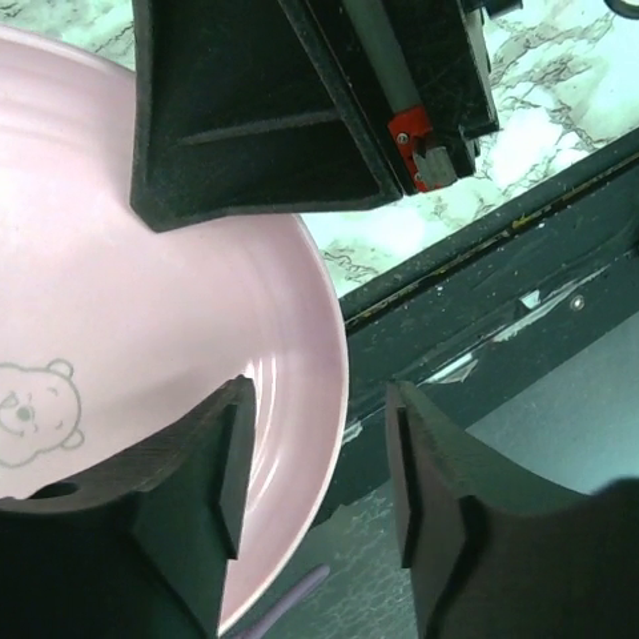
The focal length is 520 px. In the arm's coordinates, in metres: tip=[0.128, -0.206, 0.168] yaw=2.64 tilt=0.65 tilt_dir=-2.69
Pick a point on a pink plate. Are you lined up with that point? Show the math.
Pink plate: pixel (75, 329)
Going straight down, the gripper lands at: (289, 356)
Gap right in the image ≈ -0.062 m
Gap up in the image ≈ 0.016 m
Image right, in the arm's axes = (cos(yaw), sin(yaw)) = (cos(2.64), sin(2.64)) = (-0.877, 0.481)
Image up, in the arm's axes = (-sin(yaw), cos(yaw)) = (-0.481, -0.877)
Move = gap right × image right + gap up × image up = -0.062 × (-0.877, 0.481) + 0.016 × (-0.481, -0.877) = (0.047, -0.044) m
Target = tip + move = (0.128, -0.206) + (0.047, -0.044) = (0.175, -0.250) m
Length of the move = √(0.047² + (-0.044)²) = 0.064 m
Lined up (within 0.02 m)? 0.064 ≥ 0.02, so no
